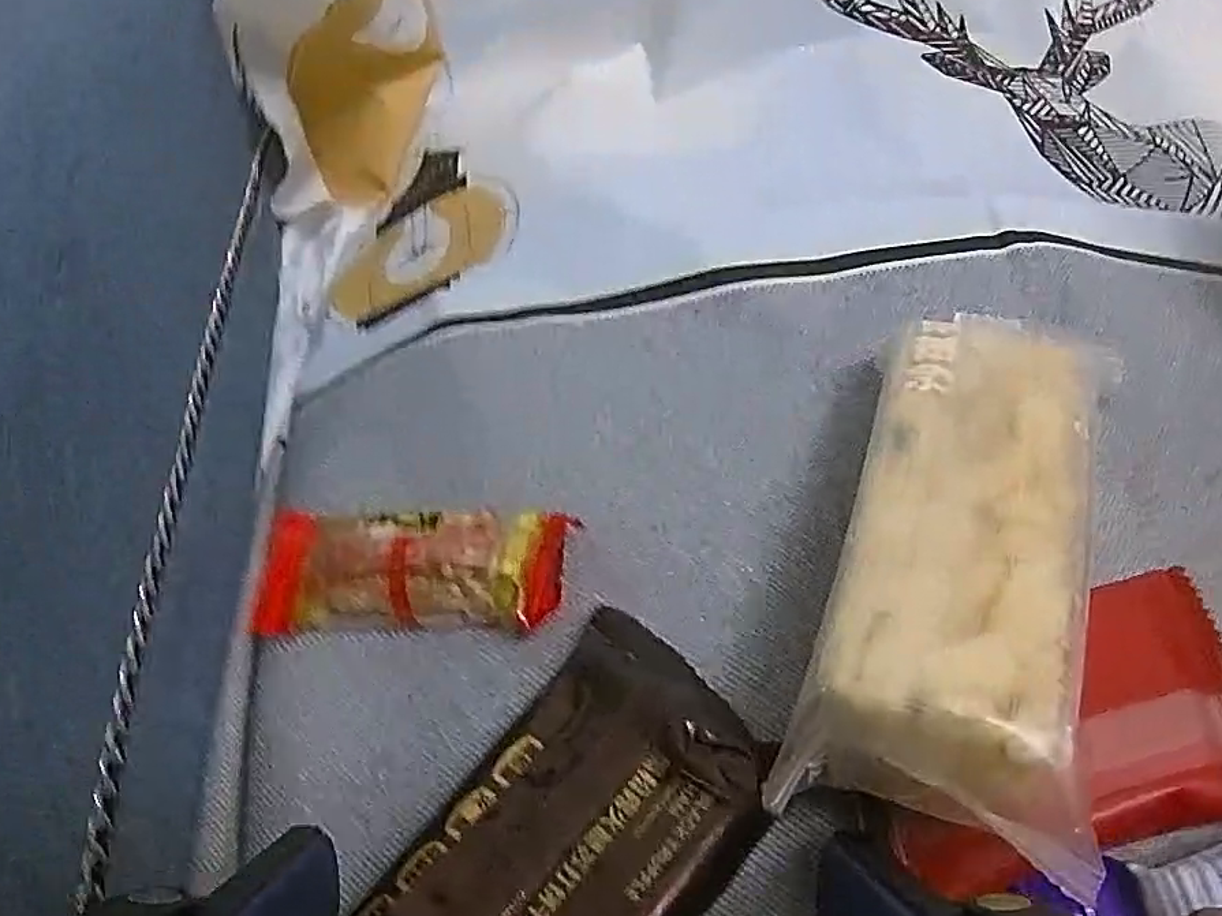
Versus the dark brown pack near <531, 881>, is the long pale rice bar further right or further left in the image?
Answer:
right
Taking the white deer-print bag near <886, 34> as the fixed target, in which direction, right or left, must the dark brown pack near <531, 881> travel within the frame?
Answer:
right
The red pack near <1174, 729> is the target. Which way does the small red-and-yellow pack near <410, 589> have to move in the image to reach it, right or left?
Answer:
right
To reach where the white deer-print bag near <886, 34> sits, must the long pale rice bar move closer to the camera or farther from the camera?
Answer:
farther
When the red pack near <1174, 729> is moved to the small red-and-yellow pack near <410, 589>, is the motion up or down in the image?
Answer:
up
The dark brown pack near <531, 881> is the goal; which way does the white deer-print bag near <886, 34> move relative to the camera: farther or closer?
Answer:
closer
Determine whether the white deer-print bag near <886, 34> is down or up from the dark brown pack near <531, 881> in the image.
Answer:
up
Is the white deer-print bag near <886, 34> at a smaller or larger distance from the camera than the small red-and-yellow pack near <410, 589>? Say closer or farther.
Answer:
farther
